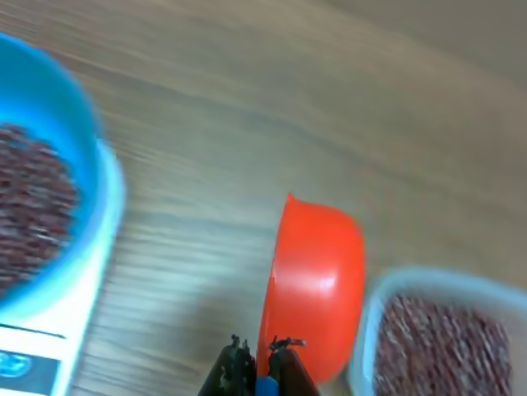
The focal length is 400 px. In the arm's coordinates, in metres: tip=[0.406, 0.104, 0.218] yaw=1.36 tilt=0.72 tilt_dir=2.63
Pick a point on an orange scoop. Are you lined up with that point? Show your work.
Orange scoop: at (312, 291)
Where the gripper would land, going straight down: (199, 337)
Offset right in the image ≈ 0.015 m
Offset up in the image ≈ 0.020 m
Image right, in the arm's axes = (cos(yaw), sin(yaw)) = (cos(1.36), sin(1.36)) = (0.209, 0.978)
Image up, in the arm's axes = (-sin(yaw), cos(yaw)) = (-0.978, 0.209)
Move = offset right · image right + offset up · image up = 0.015 · (0.209, 0.978) + 0.020 · (-0.978, 0.209) = (-0.016, 0.019) m
New position = tip + move = (0.406, 0.104) + (-0.016, 0.019) = (0.390, 0.123) m
Distance to move = √((-0.016)² + 0.019²) = 0.025 m
Lined up (within 0.02 m)? 0.025 ≥ 0.02, so no
